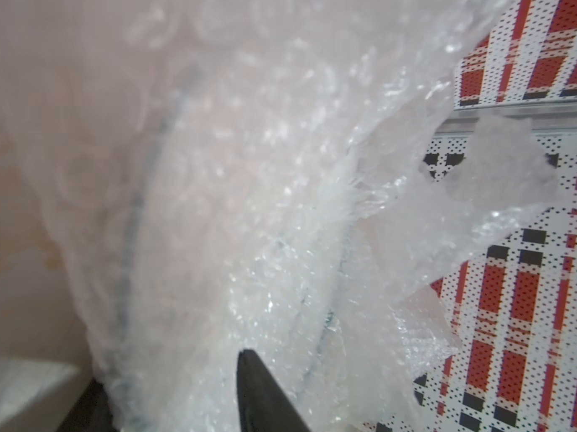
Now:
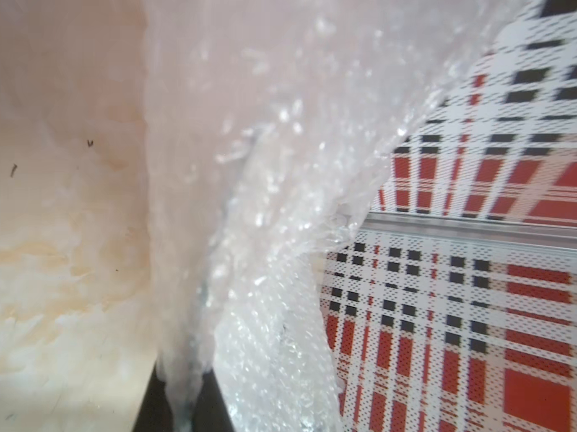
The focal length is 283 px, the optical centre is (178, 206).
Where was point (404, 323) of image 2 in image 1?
[524, 253]
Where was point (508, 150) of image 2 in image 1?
out of view
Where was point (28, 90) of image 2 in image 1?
out of view
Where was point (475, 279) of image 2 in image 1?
out of view
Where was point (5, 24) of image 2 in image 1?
out of view
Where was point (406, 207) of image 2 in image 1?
[543, 91]
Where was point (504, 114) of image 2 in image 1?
out of view
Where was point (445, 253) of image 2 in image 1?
out of view
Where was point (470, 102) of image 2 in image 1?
out of view
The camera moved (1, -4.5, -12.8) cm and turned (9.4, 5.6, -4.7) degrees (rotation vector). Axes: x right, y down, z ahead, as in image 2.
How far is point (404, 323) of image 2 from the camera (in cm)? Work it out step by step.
In image 1: (524, 253)
Lens distortion: small, but non-square pixels can throw off triangulation
Depth: about 59.5 cm
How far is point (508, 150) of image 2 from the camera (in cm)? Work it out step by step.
In image 1: out of view, so can't triangulate
Depth: about 36.9 cm
